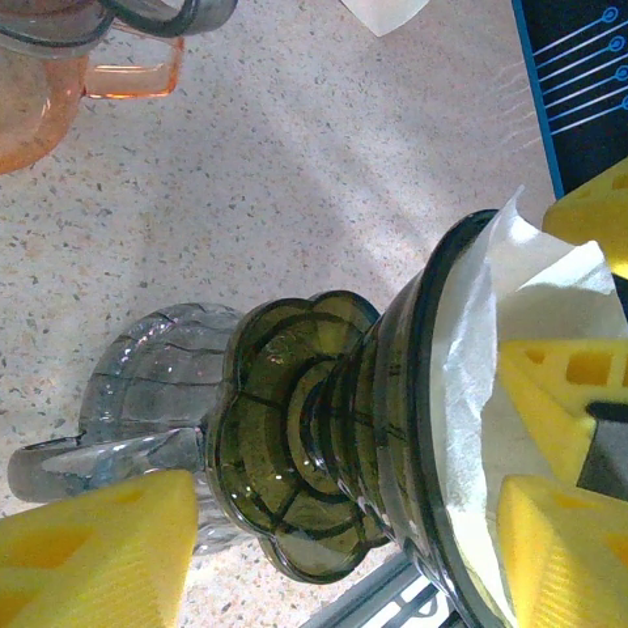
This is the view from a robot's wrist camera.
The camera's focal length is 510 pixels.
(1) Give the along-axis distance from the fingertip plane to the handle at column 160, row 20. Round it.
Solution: Moving straight along its axis, the tool tip reaches the level of the handle at column 160, row 20 after 2 inches.
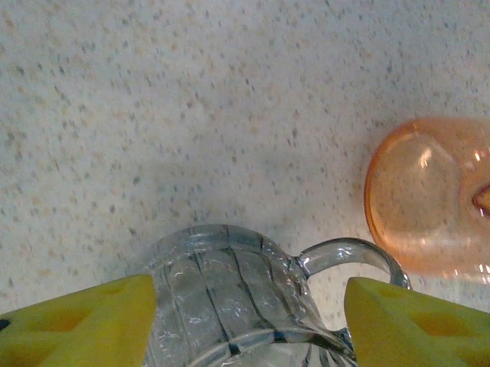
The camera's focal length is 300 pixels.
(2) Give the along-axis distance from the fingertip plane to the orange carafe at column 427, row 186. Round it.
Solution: Moving straight along its axis, the tool tip reaches the level of the orange carafe at column 427, row 186 after 5 inches.
